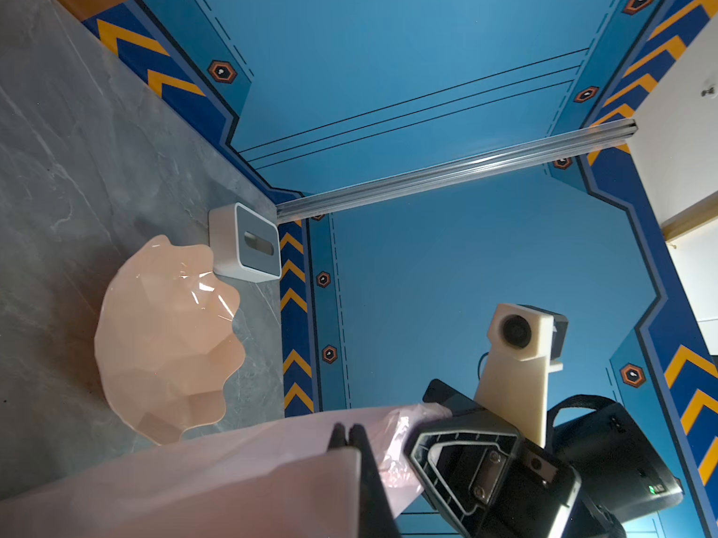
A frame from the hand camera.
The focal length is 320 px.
What is the true 3D distance from the surface at (86, 282) to the surface at (570, 290)?
(A) 0.910m
(B) 0.557m
(C) 0.209m
(D) 0.341m
(A) 0.910m
The surface at (706, 372) vs the surface at (62, 336), which is nearer the lens?
(A) the surface at (706, 372)
(B) the surface at (62, 336)
(B) the surface at (62, 336)
The surface at (424, 112): more than 0.4m from the lens or not?
(A) No
(B) Yes
(B) Yes
Less than 0.9m from the camera: is that where the surface at (86, 282) is?
(A) No
(B) Yes
(B) Yes
Camera-to-surface at (570, 290) range?
(A) 0.533m
(B) 0.760m
(B) 0.760m
Depth of the surface at (93, 201) from the viewer?
(A) 0.381m
(B) 0.660m
(A) 0.381m
Measure the straight-line distance from the surface at (93, 201) to the surface at (706, 372).
(A) 0.655m
(B) 0.386m
(C) 0.227m
(D) 1.113m
(D) 1.113m
